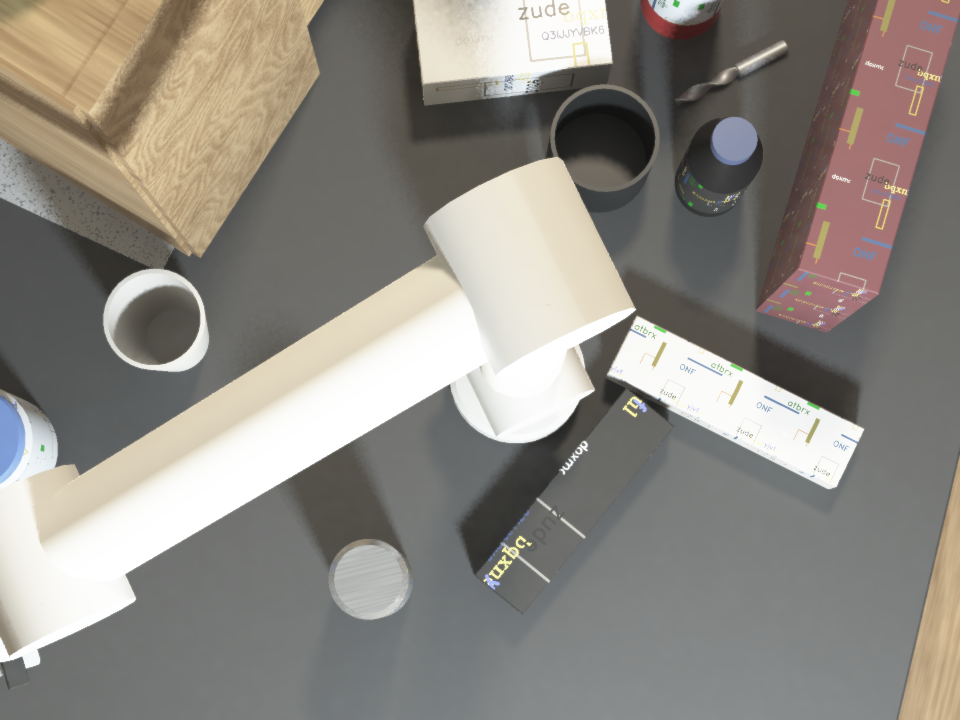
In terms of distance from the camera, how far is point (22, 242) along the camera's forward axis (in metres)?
1.57

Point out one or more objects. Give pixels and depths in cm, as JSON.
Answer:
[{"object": "bottle", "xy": [718, 166], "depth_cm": 144.6}]

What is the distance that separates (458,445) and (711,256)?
0.23m

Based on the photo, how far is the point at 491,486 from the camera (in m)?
1.55

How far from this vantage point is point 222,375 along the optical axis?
1.56m

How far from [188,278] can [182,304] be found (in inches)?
1.32

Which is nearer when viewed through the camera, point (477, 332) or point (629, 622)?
point (477, 332)

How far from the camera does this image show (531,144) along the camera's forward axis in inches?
62.09

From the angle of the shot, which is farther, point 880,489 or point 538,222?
point 880,489

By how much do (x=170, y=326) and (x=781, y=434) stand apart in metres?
0.45

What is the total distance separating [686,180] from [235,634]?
458 millimetres

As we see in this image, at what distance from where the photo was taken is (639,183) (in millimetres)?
1511

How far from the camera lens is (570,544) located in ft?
4.94

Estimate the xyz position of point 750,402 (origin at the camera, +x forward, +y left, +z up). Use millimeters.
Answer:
(1523, -193, -30)

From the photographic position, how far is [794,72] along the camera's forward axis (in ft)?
5.20

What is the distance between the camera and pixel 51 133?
128.8 centimetres

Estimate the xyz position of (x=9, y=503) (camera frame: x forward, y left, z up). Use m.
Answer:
(1.122, 0.247, -0.075)

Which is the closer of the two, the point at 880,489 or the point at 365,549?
the point at 365,549
